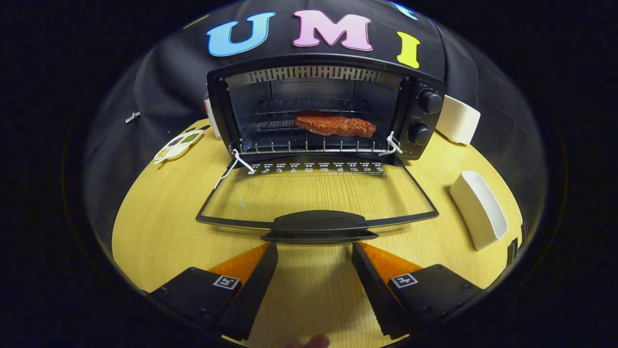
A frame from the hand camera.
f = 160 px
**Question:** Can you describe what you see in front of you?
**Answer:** I see a black toaster oven with its door open and a reddish-brown piece of food inside, standing on a light wooden table with white containers nearby and colourful letters above it.

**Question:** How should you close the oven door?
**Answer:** Lift it gently by its handle.

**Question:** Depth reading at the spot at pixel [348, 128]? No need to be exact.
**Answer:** 190 mm

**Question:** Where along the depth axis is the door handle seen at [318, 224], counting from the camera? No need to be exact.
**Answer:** 131 mm

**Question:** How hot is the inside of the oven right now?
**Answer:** I can't tell the oven's temperature from the picture.

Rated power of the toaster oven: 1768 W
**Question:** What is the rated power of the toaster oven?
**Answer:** The toaster oven's rated power is 1768 W.

